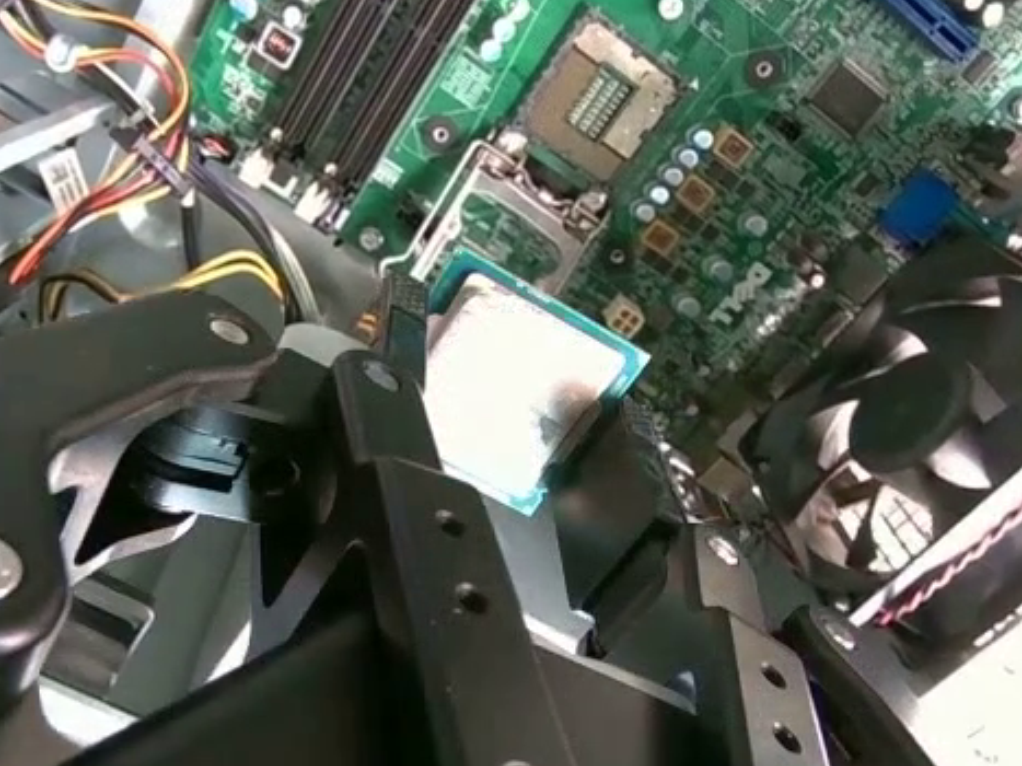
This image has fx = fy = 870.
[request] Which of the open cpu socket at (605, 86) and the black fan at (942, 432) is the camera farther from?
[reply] open cpu socket
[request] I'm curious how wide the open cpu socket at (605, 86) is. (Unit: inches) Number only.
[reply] 1.5
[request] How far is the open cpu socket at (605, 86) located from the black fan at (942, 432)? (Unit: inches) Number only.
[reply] 5.9
